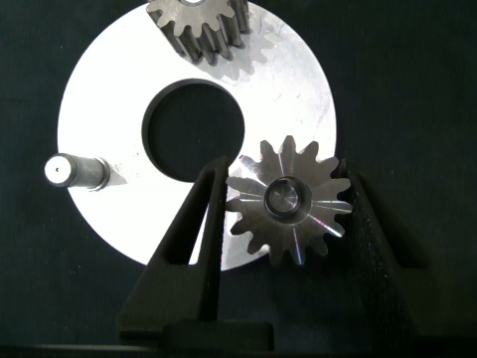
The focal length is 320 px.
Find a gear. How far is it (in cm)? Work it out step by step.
Position in the image: (288, 204)
Opposite edges: (289, 136), (289, 250)
Span in the image = 250 - 136 = 114 px
Physical span ~ 3.8 cm
Distance from the camera = focal length * physical span / span in the image = 320 * 3.8 / 114 = 10.7 cm
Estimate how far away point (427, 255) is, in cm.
7.9
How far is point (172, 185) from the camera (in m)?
0.158
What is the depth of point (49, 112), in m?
0.169
